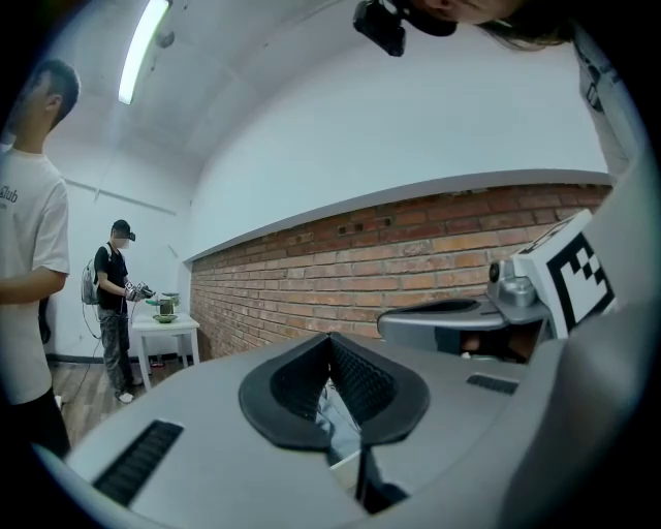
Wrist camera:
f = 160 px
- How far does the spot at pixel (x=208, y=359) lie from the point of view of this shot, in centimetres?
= 125
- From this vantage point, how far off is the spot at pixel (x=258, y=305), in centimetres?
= 88
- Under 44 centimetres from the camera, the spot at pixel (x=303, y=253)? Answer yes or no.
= no
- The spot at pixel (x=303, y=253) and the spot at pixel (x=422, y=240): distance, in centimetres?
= 53
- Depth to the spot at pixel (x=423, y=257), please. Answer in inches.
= 19
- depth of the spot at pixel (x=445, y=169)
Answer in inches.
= 14
